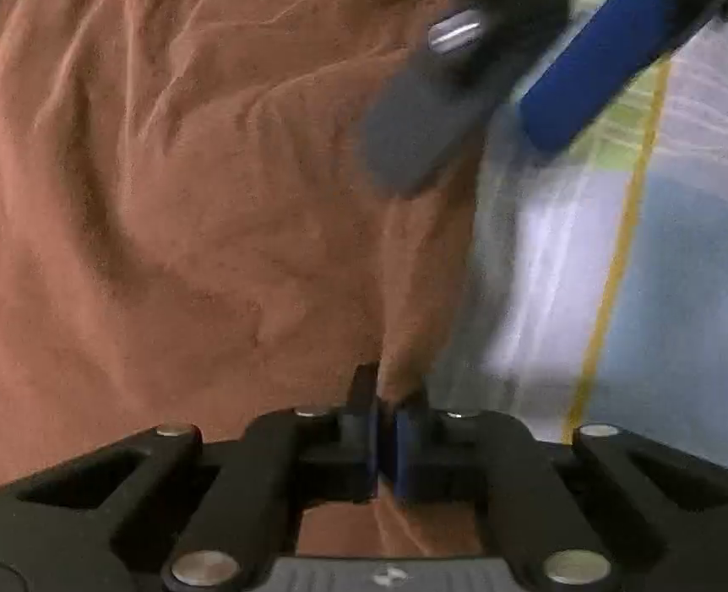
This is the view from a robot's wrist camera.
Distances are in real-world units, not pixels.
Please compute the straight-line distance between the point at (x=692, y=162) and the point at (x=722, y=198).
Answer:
They're about 1.4 cm apart.
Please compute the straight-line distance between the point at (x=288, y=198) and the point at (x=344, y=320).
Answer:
They're about 3.8 cm apart.
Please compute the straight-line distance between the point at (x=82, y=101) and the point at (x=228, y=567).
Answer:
They're about 20.0 cm apart.
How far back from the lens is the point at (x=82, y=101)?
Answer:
About 20.9 cm from the camera.
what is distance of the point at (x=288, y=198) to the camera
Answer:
Roughly 17.6 cm from the viewpoint.
